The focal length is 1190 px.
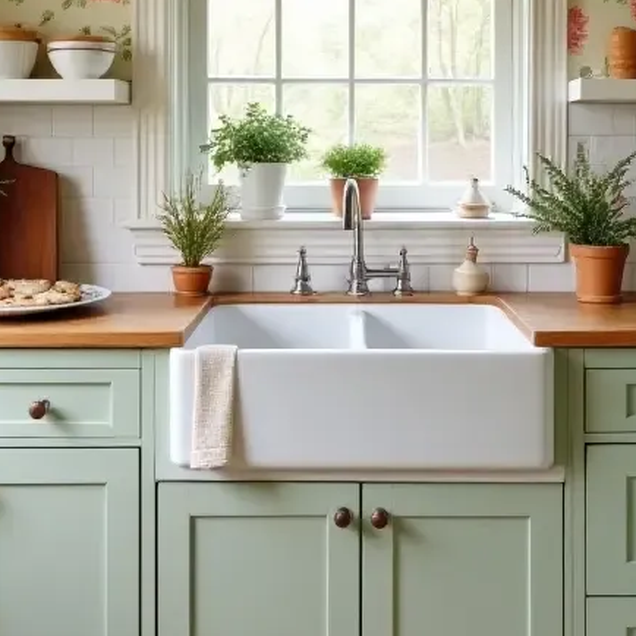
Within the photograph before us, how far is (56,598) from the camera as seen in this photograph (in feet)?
8.38

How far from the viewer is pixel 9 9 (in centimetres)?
306

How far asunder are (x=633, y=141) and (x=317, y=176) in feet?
2.80

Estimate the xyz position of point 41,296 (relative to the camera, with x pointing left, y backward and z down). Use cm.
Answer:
(62, -268, -5)

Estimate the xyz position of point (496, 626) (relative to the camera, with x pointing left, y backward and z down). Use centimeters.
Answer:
(-37, -256, 64)

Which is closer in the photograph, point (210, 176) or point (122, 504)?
point (122, 504)

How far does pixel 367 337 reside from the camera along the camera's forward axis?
9.81 feet

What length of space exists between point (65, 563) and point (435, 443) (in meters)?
0.81

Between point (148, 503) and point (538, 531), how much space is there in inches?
31.9

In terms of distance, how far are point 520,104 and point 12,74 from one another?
1.33 metres

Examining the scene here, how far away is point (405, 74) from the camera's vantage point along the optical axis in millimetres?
3217

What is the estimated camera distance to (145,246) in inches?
123

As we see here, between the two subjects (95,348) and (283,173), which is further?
(283,173)

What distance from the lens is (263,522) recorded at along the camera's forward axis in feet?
8.29

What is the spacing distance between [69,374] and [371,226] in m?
0.96

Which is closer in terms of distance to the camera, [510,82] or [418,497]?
[418,497]

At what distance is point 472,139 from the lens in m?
3.24

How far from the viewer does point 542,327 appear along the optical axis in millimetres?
2501

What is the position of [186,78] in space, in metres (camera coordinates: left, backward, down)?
(0.36, -3.18, -0.65)

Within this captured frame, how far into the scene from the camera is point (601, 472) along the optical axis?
2.52m

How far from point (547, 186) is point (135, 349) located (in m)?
1.23
